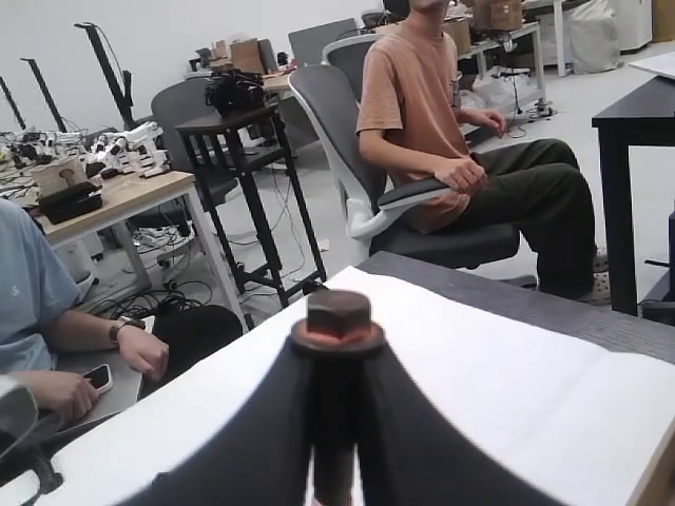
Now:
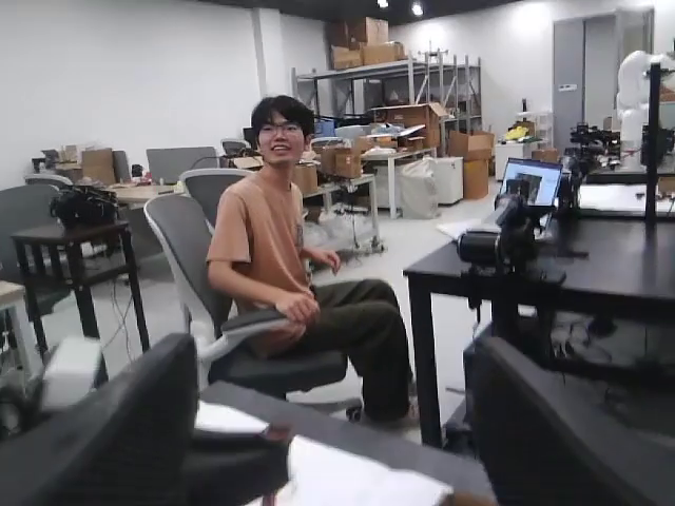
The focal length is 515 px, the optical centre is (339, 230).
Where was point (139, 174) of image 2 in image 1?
[285, 62]
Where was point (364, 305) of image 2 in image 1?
[537, 169]
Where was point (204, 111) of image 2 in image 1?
out of view
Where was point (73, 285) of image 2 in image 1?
[236, 172]
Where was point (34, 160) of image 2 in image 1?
[191, 62]
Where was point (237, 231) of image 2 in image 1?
[386, 94]
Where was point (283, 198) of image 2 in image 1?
[434, 50]
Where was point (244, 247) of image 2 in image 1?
[395, 112]
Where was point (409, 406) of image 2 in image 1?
[594, 282]
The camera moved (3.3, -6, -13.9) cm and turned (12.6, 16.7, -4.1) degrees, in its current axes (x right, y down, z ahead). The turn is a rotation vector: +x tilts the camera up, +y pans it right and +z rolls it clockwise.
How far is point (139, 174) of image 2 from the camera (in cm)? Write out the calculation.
In image 1: (285, 62)
Lens distortion: small
With the camera's turn undone = (285, 62) rotated by (-12.6, -16.7, 4.1) degrees = (139, 165)
Disparity in y = 165 - 174 = -9 px, too small to triangulate
Depth ~ 489.5 cm
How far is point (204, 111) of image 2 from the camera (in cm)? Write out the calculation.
In image 1: out of view, so can't triangulate
Depth ~ 565.9 cm
